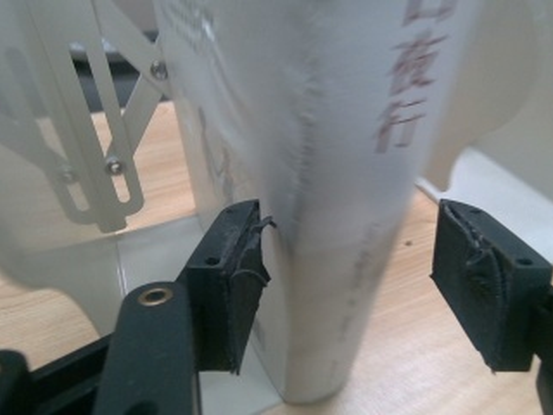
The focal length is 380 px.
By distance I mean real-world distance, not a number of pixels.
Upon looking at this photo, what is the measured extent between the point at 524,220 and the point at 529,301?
0.787 ft

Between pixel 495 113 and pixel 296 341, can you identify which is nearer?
pixel 296 341

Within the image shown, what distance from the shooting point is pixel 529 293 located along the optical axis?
0.07 metres

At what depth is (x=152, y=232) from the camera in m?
0.25

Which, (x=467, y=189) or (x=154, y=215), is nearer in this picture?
(x=154, y=215)

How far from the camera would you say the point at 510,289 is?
0.07 m

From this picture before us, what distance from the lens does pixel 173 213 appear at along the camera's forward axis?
265 millimetres

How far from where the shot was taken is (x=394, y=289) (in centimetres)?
22.0

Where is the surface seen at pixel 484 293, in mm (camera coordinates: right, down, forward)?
(43, 18, 73)

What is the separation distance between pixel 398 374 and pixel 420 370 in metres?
0.01

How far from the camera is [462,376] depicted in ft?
0.60

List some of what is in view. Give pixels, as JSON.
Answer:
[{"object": "book", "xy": [332, 172]}]

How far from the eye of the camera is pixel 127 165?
0.722 ft

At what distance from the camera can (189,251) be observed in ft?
0.78

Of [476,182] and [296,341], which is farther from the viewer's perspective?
[476,182]

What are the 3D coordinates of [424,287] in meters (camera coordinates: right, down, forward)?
(0.090, 0.049, 0.222)

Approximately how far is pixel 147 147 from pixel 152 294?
0.27 m

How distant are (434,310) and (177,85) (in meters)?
0.18
